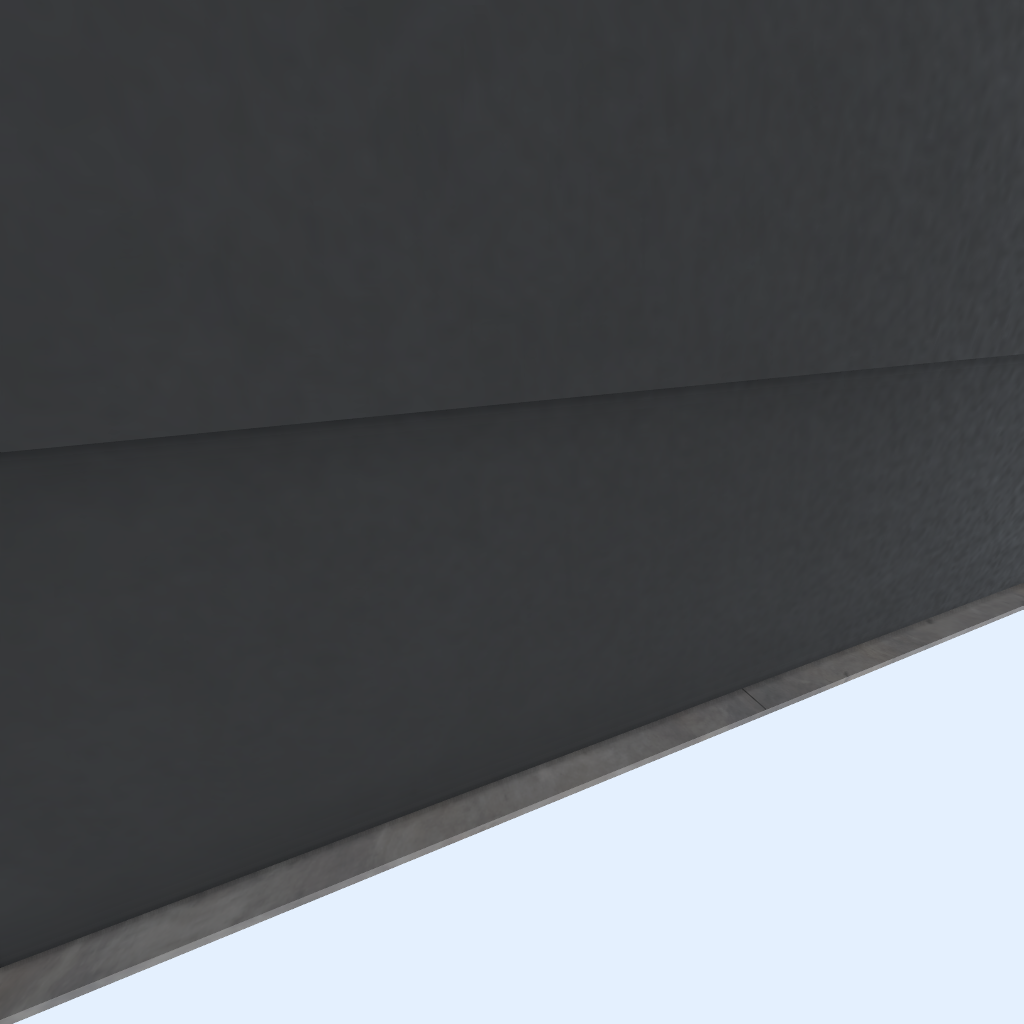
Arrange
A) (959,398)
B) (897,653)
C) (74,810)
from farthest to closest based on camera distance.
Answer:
(897,653), (959,398), (74,810)

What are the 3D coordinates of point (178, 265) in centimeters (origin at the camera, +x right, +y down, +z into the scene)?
(-80.9, -59.8, 90.6)

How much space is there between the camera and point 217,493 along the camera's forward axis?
46.36 inches

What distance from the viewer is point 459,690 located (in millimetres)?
1744

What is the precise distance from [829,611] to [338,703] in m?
3.01

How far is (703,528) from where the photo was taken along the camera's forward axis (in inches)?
74.35

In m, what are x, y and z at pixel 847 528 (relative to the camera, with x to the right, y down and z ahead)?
(2.034, 0.100, 2.265)

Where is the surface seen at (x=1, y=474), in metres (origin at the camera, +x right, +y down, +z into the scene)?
(-1.375, -0.101, 1.007)

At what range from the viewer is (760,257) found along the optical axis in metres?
1.38

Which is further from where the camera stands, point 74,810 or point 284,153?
point 74,810

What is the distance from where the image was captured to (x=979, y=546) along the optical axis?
9.395 feet

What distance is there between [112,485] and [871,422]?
3.27 meters

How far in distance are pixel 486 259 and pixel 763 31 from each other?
110.1 centimetres

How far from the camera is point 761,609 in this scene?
2265 millimetres

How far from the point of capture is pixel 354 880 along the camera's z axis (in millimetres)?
1693

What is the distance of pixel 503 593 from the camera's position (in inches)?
64.59

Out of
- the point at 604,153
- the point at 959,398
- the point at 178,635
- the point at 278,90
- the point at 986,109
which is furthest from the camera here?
the point at 959,398

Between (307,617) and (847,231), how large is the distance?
255.8 centimetres

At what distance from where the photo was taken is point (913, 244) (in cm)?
158.0

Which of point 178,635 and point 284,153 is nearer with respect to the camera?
point 284,153

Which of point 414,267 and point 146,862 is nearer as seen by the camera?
point 414,267

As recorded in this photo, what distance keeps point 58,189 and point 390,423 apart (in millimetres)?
833

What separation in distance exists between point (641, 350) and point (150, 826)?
264.9cm
